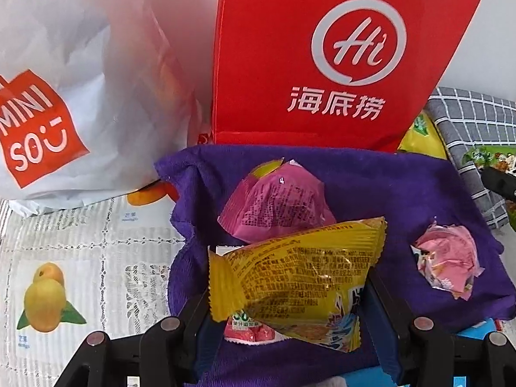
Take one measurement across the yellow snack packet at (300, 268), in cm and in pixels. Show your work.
Real size ≈ 5.2 cm
Endpoints: (229, 252), (364, 284)
Size in the image = √((364 - 229)² + (284 - 252)²) = 139 px
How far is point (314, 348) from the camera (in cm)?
18.6
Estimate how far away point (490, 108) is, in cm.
38.5
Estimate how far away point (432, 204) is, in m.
0.31
